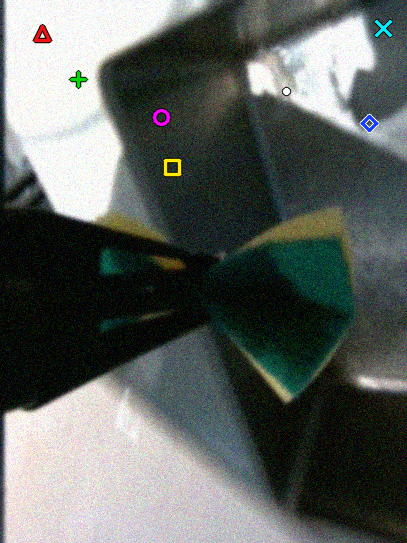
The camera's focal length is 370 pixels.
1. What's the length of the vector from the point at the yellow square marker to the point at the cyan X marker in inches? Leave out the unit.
9.3
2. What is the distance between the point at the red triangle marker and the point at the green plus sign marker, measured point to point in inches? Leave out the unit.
1.4
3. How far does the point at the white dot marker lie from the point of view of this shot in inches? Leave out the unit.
14.7
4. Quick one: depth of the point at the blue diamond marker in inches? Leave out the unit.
14.3
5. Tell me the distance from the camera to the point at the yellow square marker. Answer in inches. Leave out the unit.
11.0
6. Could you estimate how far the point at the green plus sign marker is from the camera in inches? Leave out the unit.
9.1
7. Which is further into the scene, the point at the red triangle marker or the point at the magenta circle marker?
point at the magenta circle marker
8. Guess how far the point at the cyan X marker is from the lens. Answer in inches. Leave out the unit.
12.6
